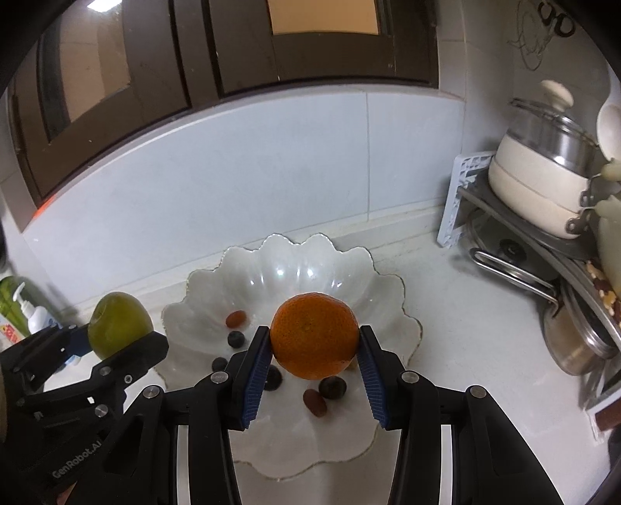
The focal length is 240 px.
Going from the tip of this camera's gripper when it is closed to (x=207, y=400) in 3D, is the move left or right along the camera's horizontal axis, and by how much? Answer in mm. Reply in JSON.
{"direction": "left", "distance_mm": 36}

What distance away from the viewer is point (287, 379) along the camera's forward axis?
0.798ft

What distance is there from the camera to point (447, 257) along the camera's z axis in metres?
0.36

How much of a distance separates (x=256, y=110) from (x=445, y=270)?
34.6cm

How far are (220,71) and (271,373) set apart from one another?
1.215 feet

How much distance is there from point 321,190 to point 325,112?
106 millimetres

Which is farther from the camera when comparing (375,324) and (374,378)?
(375,324)

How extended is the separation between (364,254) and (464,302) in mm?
169

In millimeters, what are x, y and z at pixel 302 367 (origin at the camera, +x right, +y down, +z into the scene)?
(-5, 45, 102)

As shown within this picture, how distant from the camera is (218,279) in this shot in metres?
0.30

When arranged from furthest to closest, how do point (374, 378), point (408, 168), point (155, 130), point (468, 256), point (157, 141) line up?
point (468, 256) > point (408, 168) > point (155, 130) > point (157, 141) > point (374, 378)

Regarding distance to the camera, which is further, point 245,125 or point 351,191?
point 351,191

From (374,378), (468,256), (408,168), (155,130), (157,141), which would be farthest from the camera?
(468,256)

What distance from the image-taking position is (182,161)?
228mm

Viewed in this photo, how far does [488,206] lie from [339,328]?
27.3 centimetres

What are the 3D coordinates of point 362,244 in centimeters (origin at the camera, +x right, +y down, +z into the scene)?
(7.7, -3.6, 37.6)

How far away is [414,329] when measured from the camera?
0.21 meters

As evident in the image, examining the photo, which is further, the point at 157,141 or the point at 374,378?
the point at 157,141

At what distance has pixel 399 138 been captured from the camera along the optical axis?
28.5cm

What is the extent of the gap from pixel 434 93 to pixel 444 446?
1.525ft

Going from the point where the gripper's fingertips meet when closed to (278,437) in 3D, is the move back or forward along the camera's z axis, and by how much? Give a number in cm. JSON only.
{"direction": "forward", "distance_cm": 6.4}

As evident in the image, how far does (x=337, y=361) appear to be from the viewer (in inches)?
4.00

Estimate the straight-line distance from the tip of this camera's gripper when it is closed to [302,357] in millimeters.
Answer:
29

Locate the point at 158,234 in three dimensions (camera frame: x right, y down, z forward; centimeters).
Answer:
(-21.4, -4.4, 27.7)

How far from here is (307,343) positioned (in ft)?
0.33

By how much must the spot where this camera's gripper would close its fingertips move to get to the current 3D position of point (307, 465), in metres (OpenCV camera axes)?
(-0.006, 0.116, 0.009)

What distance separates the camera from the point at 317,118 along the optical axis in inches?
9.57
